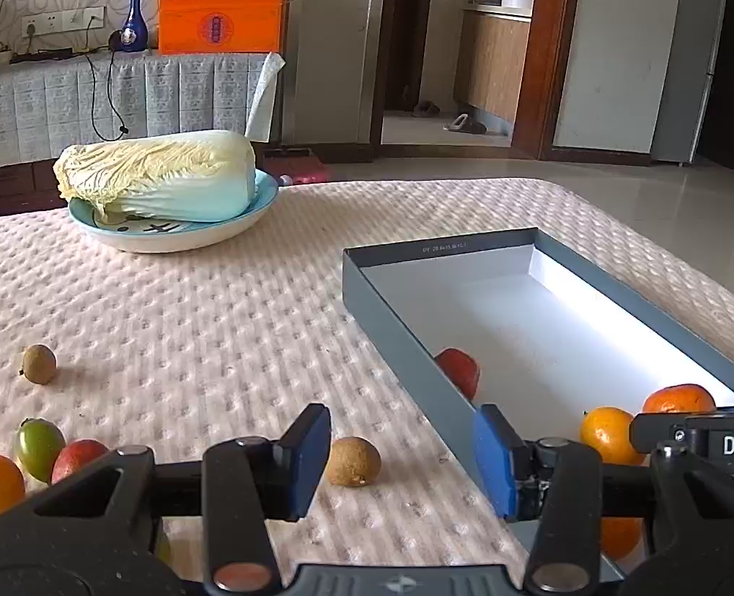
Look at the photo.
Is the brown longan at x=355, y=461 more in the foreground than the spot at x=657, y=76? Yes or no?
Yes.
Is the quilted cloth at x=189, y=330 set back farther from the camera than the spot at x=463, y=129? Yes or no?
No.
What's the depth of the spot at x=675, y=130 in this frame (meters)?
2.948 meters.
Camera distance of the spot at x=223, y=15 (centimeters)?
150.2 centimeters.
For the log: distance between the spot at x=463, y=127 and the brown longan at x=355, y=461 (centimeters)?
315.9 centimeters.
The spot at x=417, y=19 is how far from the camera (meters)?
3.253 meters.
